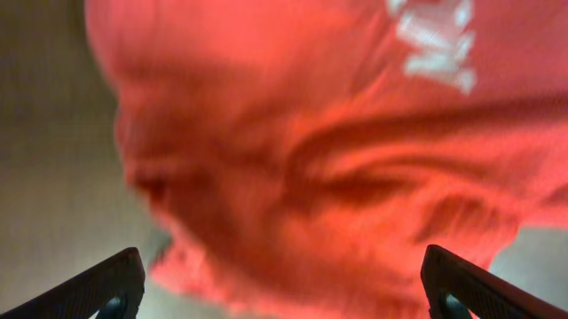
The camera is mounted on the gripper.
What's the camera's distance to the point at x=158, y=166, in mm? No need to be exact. Looks like 165 millimeters.
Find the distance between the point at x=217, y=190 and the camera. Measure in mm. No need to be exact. Around 167 millimeters.
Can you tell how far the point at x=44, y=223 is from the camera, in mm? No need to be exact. 168 millimeters from the camera.
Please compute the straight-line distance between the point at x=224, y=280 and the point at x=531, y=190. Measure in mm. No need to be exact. The distance is about 189 millimeters.
